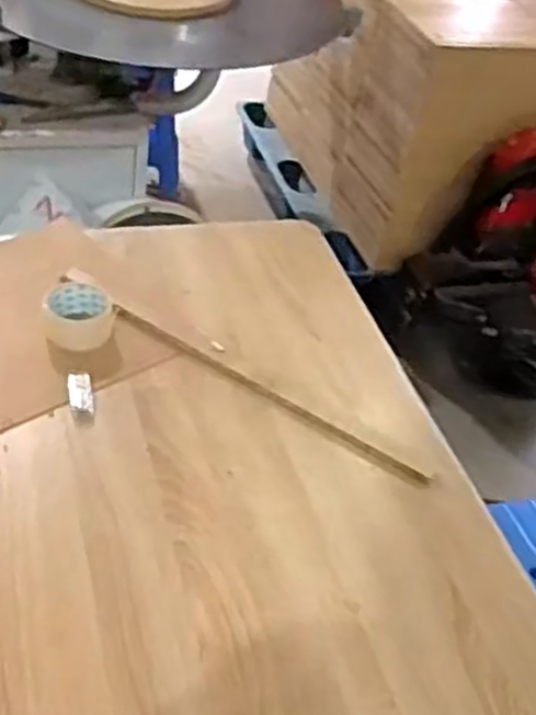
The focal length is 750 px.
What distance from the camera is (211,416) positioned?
2.967 ft

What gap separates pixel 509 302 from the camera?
85.23 inches

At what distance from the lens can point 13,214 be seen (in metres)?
1.939

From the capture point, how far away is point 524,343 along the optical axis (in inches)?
85.02

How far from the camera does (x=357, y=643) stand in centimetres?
69.6

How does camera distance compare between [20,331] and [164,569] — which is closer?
[164,569]

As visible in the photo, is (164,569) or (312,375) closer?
(164,569)

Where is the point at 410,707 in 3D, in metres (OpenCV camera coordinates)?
(0.127, 0.313, 0.653)

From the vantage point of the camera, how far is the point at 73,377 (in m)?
0.911

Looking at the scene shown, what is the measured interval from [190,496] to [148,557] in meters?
0.092

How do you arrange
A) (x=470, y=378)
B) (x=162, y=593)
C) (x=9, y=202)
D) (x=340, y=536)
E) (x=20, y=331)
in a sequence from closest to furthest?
(x=162, y=593), (x=340, y=536), (x=20, y=331), (x=9, y=202), (x=470, y=378)

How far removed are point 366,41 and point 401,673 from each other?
2.049 meters

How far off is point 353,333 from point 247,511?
339 mm

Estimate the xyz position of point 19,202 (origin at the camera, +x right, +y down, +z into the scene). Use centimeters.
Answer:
(-63.8, -38.5, 192.8)

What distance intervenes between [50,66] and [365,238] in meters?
1.016

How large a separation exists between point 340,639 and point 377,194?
5.809ft

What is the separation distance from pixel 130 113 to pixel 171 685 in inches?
61.98

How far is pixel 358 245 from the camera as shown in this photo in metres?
2.385

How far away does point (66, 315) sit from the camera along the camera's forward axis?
3.213ft

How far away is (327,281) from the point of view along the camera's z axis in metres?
1.106

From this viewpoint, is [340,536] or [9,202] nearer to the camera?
[340,536]

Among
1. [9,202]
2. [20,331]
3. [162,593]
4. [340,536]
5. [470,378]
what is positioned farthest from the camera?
[470,378]

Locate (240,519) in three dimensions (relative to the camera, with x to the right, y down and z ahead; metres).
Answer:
(-0.030, 0.174, 0.785)
